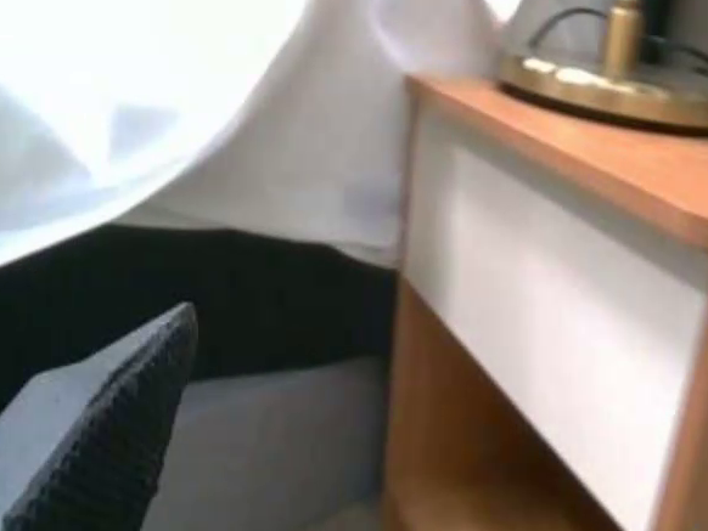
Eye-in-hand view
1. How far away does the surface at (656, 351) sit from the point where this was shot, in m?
about 0.314m
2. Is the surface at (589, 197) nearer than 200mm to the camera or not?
no
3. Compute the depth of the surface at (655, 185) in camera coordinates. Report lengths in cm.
about 30.9cm
